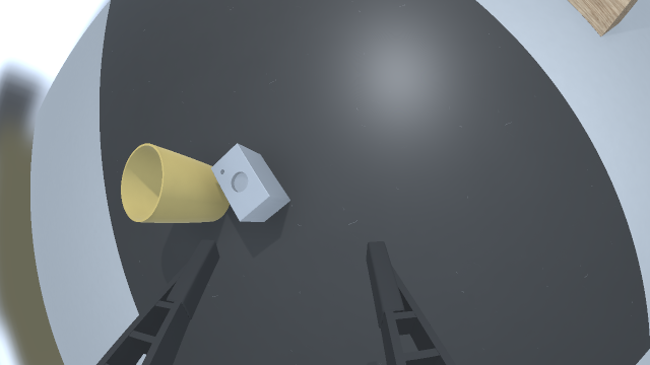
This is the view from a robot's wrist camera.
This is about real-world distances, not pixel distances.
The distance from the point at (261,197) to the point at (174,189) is 79 millimeters.
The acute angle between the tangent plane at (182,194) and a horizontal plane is 89 deg.
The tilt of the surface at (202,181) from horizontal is 88 deg.
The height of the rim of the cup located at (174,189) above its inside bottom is 101 millimeters.
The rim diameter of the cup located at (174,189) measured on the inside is 69 millimeters.
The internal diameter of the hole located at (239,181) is 19 millimeters.
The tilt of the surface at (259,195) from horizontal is 1 deg.
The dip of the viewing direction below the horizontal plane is 72 deg.
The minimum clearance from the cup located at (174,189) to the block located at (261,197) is 9 millimeters.
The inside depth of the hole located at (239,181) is 5 millimeters.
